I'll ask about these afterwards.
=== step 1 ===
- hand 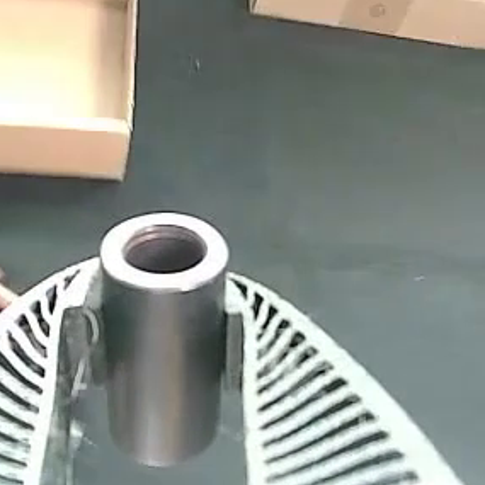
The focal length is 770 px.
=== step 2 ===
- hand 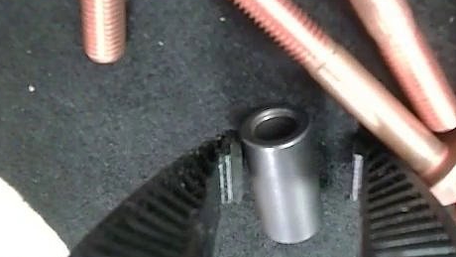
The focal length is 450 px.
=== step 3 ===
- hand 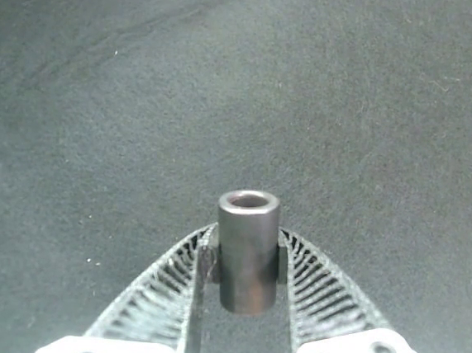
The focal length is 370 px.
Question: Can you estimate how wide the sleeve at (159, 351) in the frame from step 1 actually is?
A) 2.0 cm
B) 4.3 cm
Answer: A

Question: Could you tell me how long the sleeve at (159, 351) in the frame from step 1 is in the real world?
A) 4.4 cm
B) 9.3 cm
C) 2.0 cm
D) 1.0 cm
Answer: A

